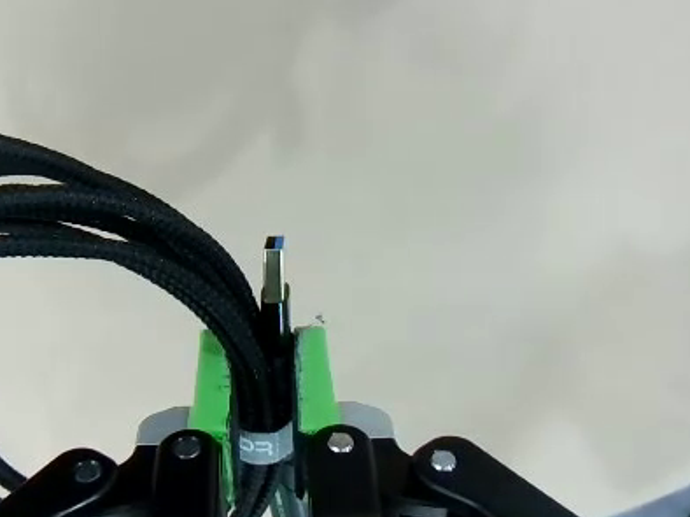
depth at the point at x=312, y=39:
305mm
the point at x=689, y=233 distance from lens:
417mm
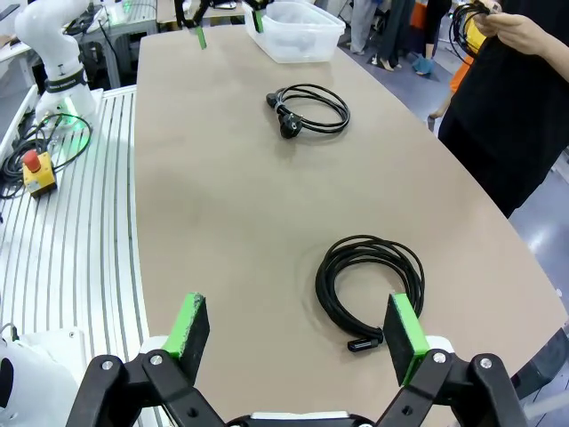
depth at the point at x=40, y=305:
449mm
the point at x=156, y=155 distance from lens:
504mm
